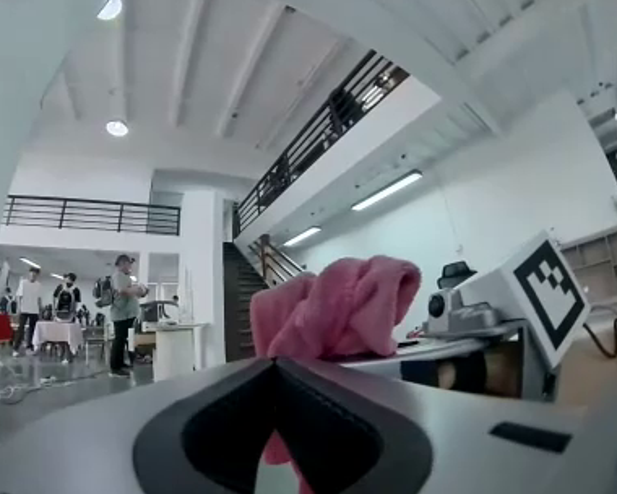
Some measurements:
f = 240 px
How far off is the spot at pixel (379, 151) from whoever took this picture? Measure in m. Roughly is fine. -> 2.47m
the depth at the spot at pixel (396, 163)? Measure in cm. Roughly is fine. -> 309cm
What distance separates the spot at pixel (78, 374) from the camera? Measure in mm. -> 2039mm
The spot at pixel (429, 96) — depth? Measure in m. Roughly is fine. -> 1.83m
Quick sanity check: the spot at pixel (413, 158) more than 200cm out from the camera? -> yes
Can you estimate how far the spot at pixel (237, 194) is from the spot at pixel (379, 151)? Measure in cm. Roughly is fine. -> 565cm
